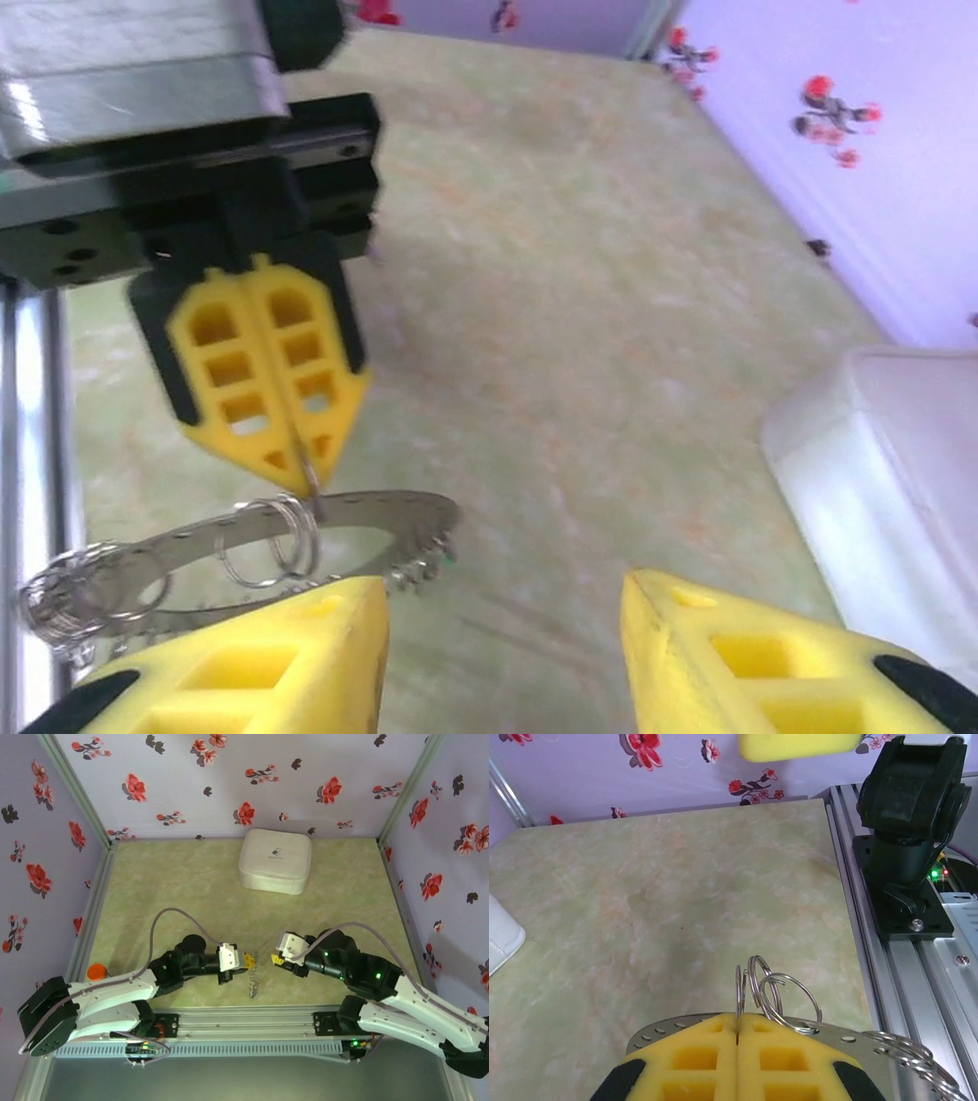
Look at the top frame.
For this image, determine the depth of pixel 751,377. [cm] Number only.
51.3
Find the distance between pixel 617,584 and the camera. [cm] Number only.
36.3
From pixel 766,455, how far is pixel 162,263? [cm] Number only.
44.2
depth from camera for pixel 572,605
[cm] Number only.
34.6
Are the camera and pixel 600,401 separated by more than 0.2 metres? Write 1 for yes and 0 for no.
1
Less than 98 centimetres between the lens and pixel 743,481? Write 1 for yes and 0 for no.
1
